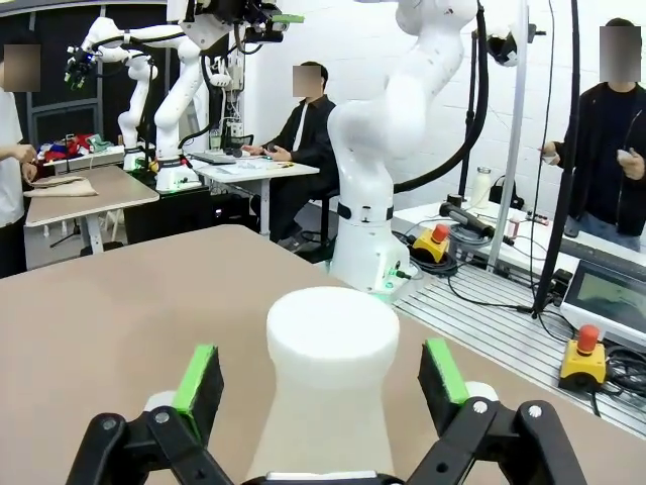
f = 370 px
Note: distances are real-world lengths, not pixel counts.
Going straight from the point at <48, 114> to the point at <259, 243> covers 4.448 metres.
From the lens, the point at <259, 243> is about 0.667 metres away.
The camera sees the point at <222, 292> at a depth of 0.496 metres.
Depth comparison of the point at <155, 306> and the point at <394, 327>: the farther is the point at <155, 306>.
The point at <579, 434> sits 0.249 metres from the camera.
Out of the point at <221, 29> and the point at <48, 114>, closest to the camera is the point at <221, 29>.
